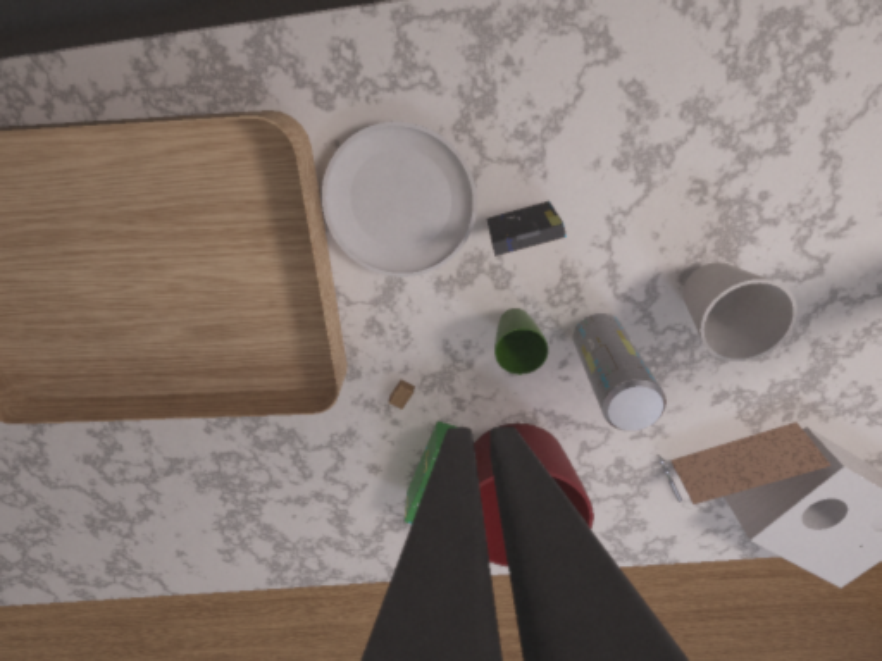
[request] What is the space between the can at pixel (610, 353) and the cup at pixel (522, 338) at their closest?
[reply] 0.037 meters.
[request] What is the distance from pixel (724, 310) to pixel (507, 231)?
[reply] 0.255 meters.
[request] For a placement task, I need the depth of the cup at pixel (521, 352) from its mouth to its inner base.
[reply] 0.059 meters.
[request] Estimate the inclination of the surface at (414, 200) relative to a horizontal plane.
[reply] 0°.
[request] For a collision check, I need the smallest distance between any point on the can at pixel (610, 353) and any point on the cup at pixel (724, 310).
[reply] 0.053 meters.
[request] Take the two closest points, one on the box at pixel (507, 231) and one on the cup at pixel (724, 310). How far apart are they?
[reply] 0.144 meters.
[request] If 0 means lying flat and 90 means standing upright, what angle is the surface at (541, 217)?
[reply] 90°.
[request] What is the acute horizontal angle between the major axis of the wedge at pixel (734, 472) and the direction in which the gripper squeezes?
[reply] 24°.
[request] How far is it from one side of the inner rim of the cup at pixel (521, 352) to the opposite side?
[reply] 0.048 meters.
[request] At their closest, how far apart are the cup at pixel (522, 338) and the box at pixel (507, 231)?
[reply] 0.077 meters.
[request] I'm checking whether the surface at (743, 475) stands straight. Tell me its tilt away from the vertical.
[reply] 10°.
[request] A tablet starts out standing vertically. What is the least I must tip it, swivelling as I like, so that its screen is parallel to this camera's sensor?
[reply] 62°.
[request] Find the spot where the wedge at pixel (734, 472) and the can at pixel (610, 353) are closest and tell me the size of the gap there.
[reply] 0.177 meters.
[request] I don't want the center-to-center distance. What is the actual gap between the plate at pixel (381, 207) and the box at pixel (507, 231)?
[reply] 0.011 meters.
